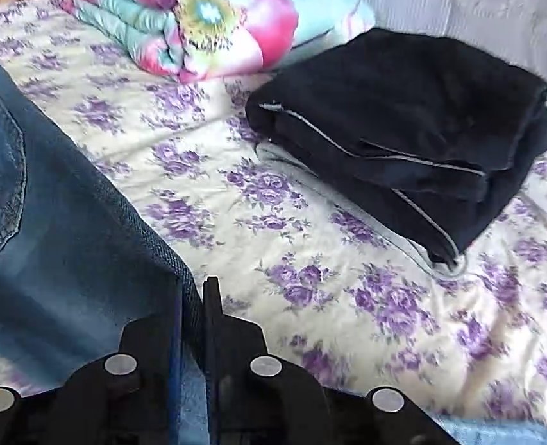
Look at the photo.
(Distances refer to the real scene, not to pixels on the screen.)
distance from pixel (234, 147) to pixel (462, 60) is roughly 24.6 cm
The depth of pixel (61, 23) is 51.8 cm.
The Euclidean distance from pixel (439, 153) to pixel (256, 284) measures 16.9 cm.
Measured from the camera, pixel (234, 147) is 40.7 cm away.
Looking at pixel (462, 60) and pixel (293, 347), what sits nearer the lens is pixel (293, 347).
